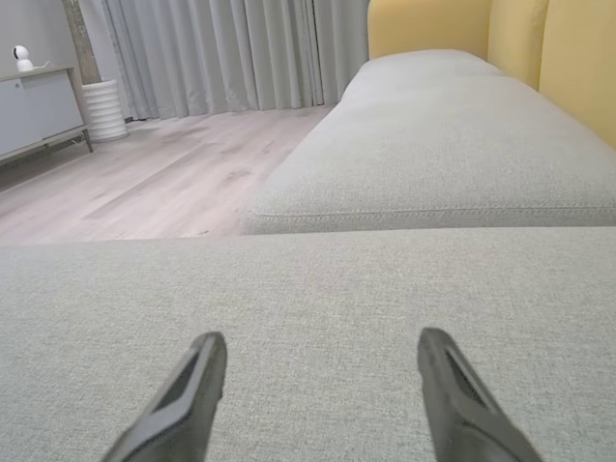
Between pixel (70, 269) and pixel (136, 29), what's the distance?
[A] 575 cm
[B] 1242 cm
[C] 845 cm
[D] 391 cm
Answer: D
Estimate how far from the lens pixel (70, 269) is.
[A] 43 cm
[B] 22 cm
Answer: A
I want to know how far pixel (515, 43) is from the camera.
[A] 170 cm
[B] 364 cm
[C] 79 cm
Answer: A
